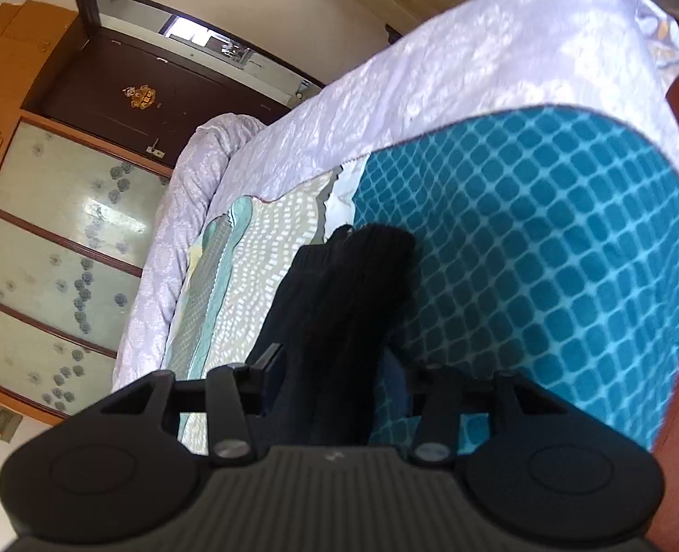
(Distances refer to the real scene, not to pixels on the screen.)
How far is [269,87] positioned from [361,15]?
64.16 inches

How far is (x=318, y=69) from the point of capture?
1847 mm

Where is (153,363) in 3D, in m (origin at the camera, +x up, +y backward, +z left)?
(-0.299, -0.997, 0.623)

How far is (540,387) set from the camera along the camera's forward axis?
0.251 feet

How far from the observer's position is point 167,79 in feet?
7.178

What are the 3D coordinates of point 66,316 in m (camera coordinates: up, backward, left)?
(-0.299, -1.821, 1.922)

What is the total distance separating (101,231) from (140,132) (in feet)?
2.644

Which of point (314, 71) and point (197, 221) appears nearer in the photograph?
point (197, 221)

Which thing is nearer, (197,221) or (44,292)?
(197,221)

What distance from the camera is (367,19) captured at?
1.249m

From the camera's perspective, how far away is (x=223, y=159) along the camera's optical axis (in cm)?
100.5

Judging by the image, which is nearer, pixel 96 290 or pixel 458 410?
pixel 458 410

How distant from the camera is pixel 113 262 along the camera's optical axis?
196.5 centimetres

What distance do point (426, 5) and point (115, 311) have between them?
2.456 meters

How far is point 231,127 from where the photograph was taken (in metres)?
1.005

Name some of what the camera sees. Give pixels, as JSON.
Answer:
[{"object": "pants", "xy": [354, 288]}, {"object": "teal blanket", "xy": [522, 252]}]

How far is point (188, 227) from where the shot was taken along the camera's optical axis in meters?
1.005

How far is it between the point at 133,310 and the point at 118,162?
4.781 feet
